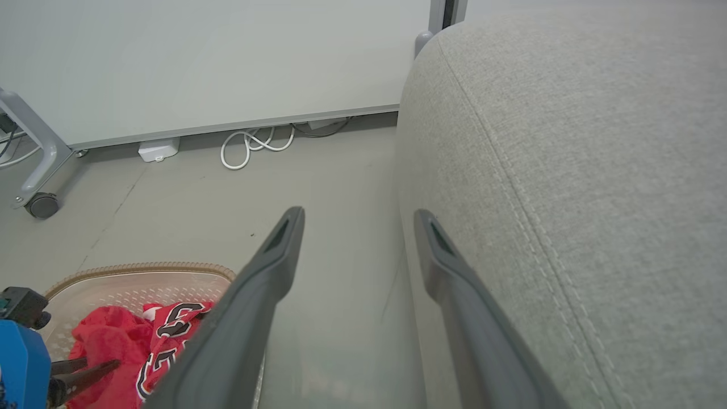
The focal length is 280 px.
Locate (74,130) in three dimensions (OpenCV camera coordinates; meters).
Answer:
(-0.716, -0.181, 0.660)

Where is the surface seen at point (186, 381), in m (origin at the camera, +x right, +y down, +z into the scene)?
(-0.034, 0.035, 0.052)

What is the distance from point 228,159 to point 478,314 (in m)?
0.76

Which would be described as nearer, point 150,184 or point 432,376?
point 432,376

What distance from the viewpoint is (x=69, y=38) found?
507mm

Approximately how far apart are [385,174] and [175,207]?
19.00 inches

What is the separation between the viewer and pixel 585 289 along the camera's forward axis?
0.11 m

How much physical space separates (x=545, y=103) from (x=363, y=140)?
575 mm

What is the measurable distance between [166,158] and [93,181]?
191 mm

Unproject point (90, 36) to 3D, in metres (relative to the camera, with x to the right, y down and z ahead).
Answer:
(-0.530, -0.327, 0.510)

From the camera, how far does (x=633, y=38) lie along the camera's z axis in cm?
20.6

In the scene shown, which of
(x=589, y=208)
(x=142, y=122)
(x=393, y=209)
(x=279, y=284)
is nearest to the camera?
(x=279, y=284)

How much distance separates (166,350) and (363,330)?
0.26m

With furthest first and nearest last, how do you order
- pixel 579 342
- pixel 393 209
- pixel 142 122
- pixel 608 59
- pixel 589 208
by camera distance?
pixel 142 122, pixel 393 209, pixel 608 59, pixel 589 208, pixel 579 342

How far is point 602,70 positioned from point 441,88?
11.9cm

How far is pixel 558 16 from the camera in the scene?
0.865ft

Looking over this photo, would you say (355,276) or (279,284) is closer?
(279,284)

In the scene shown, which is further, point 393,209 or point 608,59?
point 393,209

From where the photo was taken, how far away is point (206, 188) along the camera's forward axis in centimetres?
65.5

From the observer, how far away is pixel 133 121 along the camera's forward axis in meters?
0.66

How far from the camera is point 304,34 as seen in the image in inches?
21.58

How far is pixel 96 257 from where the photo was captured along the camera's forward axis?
546mm

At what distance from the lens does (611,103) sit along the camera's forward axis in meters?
0.16
